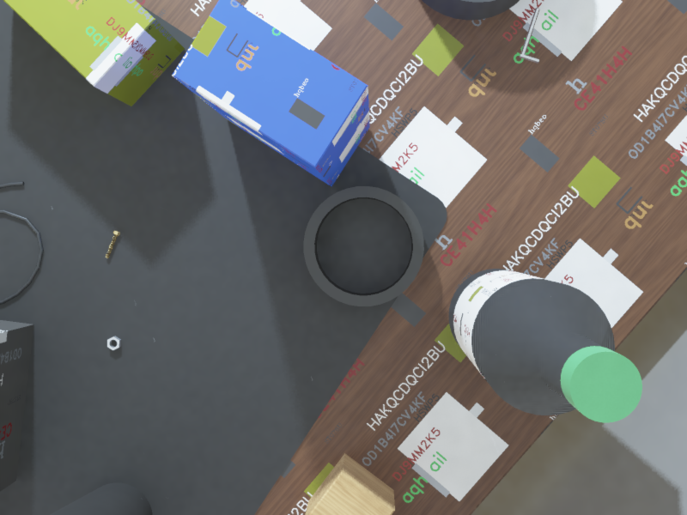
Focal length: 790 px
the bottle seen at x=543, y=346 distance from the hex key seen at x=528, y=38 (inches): 12.6
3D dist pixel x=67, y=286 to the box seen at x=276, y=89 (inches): 11.4
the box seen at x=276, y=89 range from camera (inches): 18.1
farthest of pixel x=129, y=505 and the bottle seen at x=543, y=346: pixel x=129, y=505
